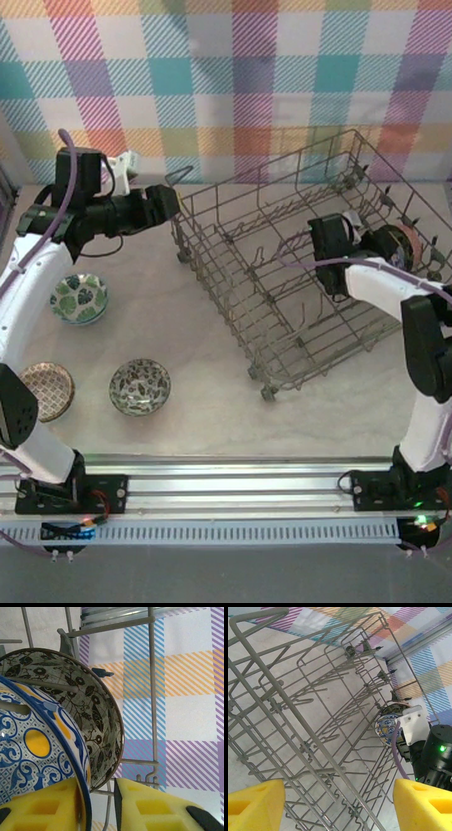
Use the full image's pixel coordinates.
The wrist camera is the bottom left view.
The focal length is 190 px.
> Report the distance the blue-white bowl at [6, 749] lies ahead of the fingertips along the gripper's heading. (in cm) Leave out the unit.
4.2
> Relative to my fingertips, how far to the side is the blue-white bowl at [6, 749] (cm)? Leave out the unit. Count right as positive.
-6.5
